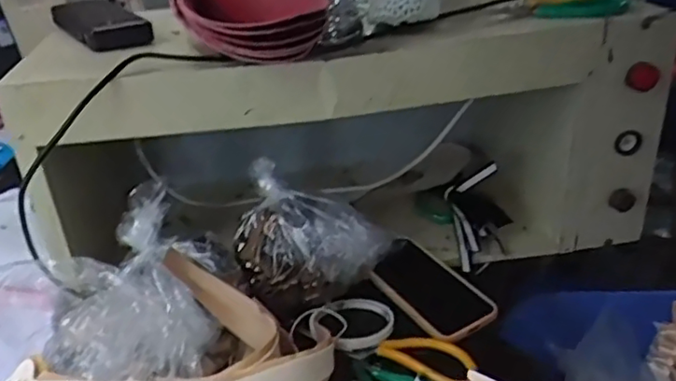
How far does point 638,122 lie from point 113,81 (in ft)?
1.761

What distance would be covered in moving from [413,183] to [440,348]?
0.365 metres

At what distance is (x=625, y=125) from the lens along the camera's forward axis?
652 millimetres

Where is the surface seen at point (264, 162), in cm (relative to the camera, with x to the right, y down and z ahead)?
(-8.0, -3.0, 66.1)

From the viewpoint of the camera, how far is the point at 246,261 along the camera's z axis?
0.650 meters

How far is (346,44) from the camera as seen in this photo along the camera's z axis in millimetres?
688

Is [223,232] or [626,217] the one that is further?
[223,232]

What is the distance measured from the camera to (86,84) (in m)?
0.569

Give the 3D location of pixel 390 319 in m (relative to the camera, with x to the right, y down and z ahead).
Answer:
(0.054, 0.134, 0.627)

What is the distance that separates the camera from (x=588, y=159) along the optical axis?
26.86 inches

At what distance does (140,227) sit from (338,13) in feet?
1.023

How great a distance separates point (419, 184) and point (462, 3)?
26.6 cm

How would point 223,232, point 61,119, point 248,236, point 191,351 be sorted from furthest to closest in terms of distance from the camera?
point 223,232, point 248,236, point 61,119, point 191,351

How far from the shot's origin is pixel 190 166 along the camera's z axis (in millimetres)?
903

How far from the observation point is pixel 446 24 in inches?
26.22

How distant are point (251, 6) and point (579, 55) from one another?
14.22 inches

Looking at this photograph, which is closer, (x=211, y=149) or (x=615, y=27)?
(x=615, y=27)

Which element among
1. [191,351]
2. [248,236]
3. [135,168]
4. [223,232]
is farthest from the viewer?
[223,232]

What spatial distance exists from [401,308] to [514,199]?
0.290 meters

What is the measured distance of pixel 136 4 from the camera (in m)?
1.489

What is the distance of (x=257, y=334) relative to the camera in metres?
0.554

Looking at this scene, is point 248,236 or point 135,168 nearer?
point 248,236

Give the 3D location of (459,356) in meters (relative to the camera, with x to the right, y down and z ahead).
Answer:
(0.117, 0.159, 0.582)
